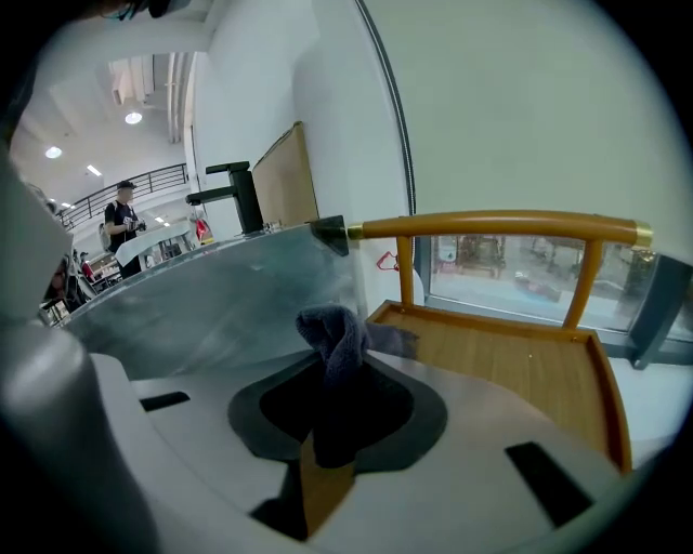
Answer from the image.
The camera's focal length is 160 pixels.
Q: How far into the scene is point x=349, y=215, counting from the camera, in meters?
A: Approx. 0.270 meters.
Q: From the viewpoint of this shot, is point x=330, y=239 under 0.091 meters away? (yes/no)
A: No.
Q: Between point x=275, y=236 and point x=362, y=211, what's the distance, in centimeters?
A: Approx. 17.5 centimeters.
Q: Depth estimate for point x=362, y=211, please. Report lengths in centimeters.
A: Approx. 28.5 centimeters.
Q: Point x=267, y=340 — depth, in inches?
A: Approx. 6.8 inches.
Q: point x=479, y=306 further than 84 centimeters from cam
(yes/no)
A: No.
